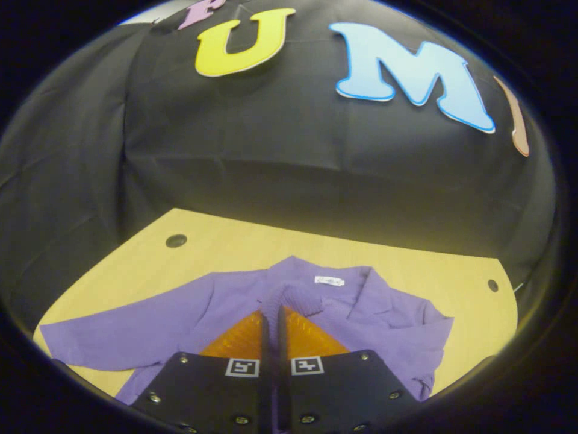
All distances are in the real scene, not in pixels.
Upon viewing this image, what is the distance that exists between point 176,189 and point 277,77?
1.496ft

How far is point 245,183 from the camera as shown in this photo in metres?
0.46

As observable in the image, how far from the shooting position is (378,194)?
384 millimetres

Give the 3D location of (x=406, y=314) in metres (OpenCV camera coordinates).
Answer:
(0.195, 0.175, 0.234)

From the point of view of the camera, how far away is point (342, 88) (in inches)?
11.89

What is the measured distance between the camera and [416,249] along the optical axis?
0.42m

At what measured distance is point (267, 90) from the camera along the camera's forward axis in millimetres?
342

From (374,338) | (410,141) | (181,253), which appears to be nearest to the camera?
(374,338)

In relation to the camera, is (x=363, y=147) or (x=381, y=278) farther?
(x=363, y=147)

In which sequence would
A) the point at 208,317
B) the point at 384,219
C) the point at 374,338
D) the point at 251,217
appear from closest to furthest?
the point at 374,338
the point at 208,317
the point at 384,219
the point at 251,217

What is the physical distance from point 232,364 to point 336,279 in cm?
29.5

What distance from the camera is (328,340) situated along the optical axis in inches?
3.50

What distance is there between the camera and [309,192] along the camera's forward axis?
42.8 centimetres

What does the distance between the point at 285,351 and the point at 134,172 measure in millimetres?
783

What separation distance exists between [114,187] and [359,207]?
88.6 centimetres

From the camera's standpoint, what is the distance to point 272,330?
10.6cm

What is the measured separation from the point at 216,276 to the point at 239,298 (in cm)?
6.7

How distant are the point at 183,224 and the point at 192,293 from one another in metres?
0.27

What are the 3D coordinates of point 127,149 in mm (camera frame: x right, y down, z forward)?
(-601, -303, 499)

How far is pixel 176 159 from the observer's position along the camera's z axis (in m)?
0.47

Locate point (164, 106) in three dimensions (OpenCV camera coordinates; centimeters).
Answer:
(-36.6, -38.8, 40.6)

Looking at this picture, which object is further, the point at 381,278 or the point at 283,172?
the point at 283,172

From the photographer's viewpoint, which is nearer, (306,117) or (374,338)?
(374,338)
